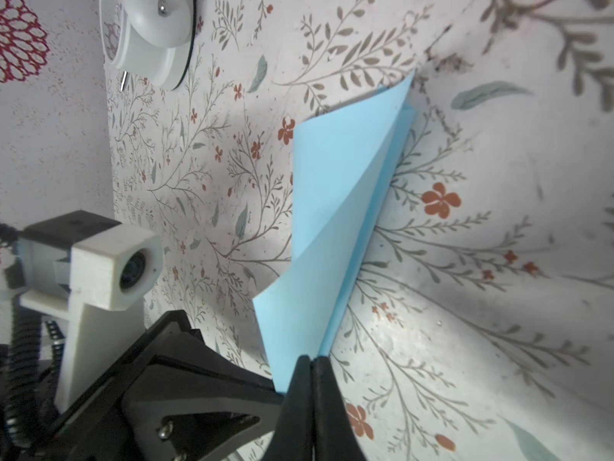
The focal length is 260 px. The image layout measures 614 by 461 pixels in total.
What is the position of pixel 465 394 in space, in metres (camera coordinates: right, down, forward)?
(0.066, 0.064, 0.107)

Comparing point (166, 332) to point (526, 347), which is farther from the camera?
point (166, 332)

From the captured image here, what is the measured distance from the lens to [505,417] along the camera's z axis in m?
0.097

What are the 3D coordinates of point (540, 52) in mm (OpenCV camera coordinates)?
(77, -55, 80)

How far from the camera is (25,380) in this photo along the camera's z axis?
120mm

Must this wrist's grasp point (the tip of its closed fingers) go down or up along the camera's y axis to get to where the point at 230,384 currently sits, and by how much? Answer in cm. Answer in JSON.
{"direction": "down", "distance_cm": 2.9}

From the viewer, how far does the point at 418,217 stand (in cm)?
11.3

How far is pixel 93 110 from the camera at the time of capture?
1.906 ft

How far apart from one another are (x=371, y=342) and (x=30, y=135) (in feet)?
2.410

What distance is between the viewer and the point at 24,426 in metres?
0.119

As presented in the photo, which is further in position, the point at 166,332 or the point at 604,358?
the point at 166,332

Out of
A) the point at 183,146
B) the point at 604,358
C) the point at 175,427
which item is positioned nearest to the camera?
the point at 604,358

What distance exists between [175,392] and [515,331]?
0.155 metres

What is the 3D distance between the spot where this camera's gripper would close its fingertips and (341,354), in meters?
0.063

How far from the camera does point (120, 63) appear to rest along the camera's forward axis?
247 millimetres

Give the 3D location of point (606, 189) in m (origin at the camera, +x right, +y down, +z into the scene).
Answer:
(0.089, -0.011, 0.073)

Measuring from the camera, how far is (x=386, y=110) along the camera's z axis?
4.41 inches

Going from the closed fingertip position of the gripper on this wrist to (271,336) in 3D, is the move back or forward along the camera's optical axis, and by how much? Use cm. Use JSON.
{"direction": "forward", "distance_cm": 2.3}

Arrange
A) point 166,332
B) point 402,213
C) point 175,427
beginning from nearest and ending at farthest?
point 402,213 → point 175,427 → point 166,332

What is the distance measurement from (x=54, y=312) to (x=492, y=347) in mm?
188

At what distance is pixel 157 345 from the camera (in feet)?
0.536

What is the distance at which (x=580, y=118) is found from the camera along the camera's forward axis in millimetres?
75

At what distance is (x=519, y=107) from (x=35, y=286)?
21.1cm

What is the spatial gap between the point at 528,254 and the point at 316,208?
99 mm

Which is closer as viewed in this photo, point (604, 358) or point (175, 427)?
point (604, 358)

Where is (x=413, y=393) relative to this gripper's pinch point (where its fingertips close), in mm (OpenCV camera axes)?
(49, 24, 27)
